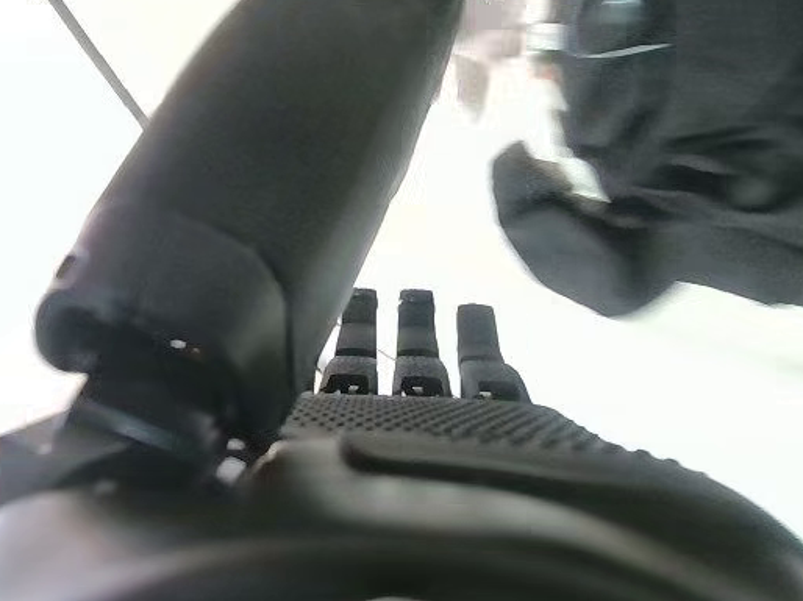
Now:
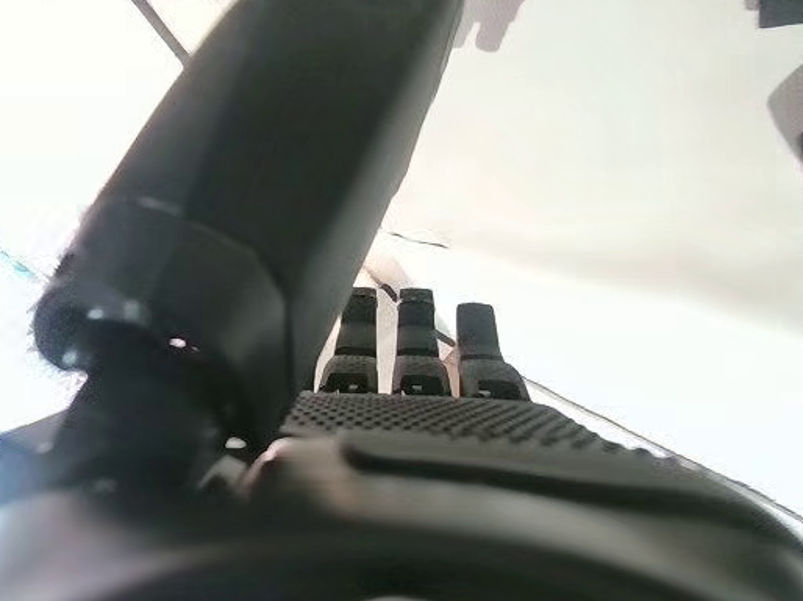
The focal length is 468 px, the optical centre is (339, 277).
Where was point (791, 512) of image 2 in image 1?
hidden
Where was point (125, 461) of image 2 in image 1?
on the gripper
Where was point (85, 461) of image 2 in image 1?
on the gripper
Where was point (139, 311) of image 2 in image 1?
on the gripper
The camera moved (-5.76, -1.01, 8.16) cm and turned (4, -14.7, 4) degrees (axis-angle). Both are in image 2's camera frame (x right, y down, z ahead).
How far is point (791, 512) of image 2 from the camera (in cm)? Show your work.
Same point in image 1: hidden, so can't triangulate
Estimated depth ≈ 56.8 cm
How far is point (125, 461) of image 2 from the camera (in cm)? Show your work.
Same point in image 1: it moves with the camera, so can't triangulate
Estimated depth ≈ 5.1 cm
